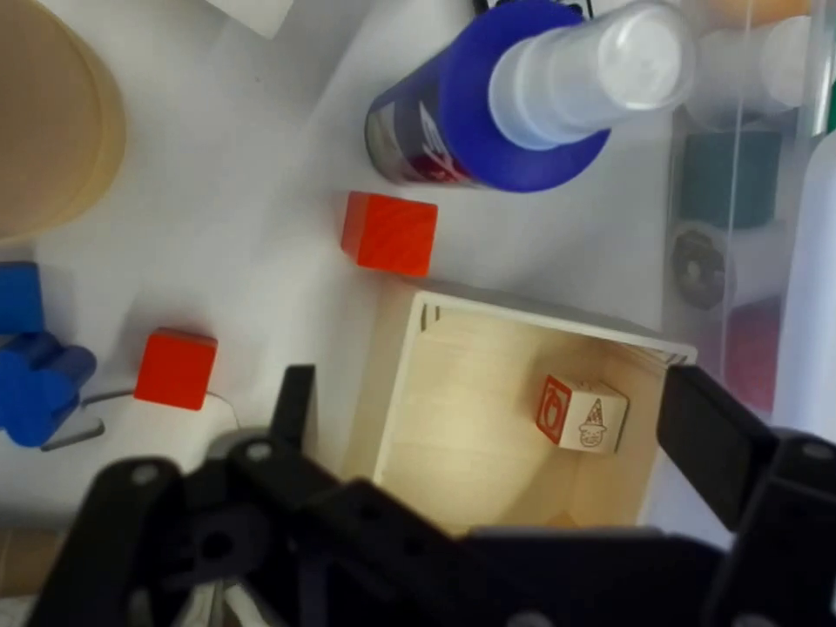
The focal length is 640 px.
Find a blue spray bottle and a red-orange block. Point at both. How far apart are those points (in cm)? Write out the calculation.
Blue spray bottle: at (495, 120), depth ~ 16.9 cm
Red-orange block: at (390, 223), depth ~ 25.5 cm
Difference in the image plane ~ 2.8 cm
Depth difference = 25.5 - 16.9 = 8.6 cm
Distance = sqrt(difference in the image plane**2 + depth difference**2) = sqrt(2.8**2 + 8.6**2) = 9.0 cm
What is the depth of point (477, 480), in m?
0.35
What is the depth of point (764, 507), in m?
0.09
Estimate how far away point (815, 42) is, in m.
0.22
